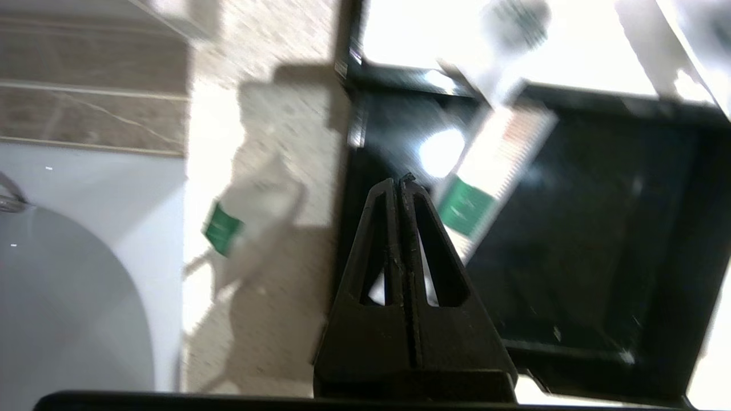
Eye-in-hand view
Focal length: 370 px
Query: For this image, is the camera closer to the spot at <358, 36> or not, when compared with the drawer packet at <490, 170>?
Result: Yes
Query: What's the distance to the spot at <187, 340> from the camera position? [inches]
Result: About 10.0 inches
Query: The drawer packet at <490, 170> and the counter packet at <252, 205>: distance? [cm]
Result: About 13.8 centimeters
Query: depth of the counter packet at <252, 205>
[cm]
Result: About 20.6 centimeters
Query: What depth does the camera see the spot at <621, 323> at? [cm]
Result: About 23.6 centimeters
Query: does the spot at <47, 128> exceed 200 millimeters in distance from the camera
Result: Yes
